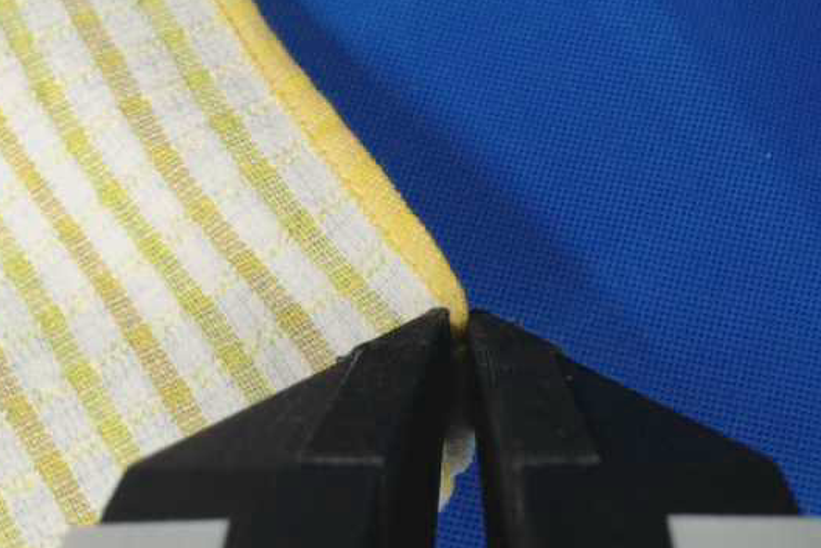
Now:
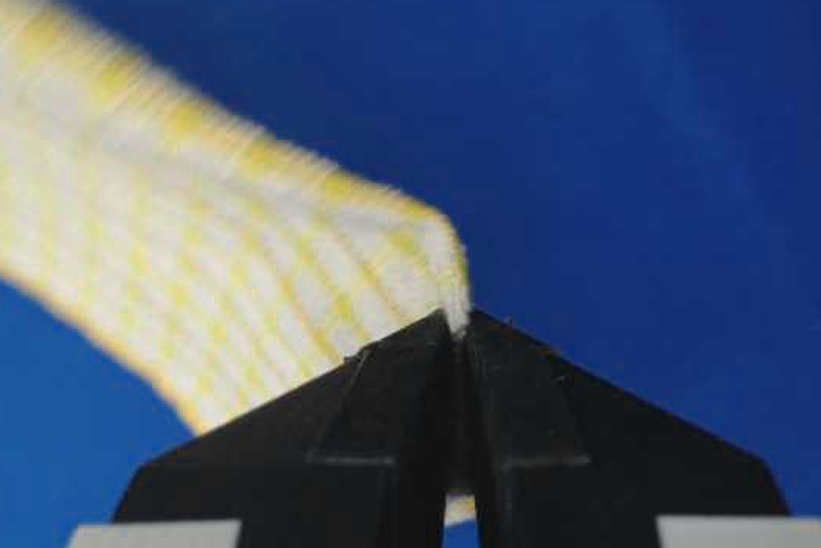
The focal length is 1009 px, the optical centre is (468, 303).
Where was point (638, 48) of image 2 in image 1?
out of view
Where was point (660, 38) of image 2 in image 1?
out of view
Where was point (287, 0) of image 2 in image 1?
out of view
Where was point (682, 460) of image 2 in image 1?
on the gripper
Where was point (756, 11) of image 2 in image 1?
out of view
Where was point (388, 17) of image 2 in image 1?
out of view
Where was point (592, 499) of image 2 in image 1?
on the gripper
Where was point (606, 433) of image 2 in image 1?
on the gripper
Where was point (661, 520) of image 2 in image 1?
on the gripper
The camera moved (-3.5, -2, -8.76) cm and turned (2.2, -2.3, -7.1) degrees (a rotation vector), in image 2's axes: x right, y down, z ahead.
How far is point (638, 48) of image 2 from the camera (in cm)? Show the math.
In image 1: out of view, so can't triangulate
Estimated depth: about 34.2 cm
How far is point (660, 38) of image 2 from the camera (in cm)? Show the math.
In image 1: out of view, so can't triangulate
Estimated depth: about 34.3 cm
